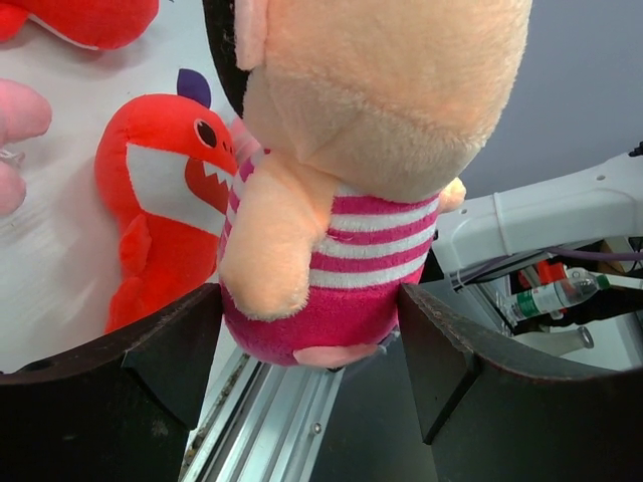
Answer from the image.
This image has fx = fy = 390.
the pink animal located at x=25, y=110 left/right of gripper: left
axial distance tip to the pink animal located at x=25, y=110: 5.4 in
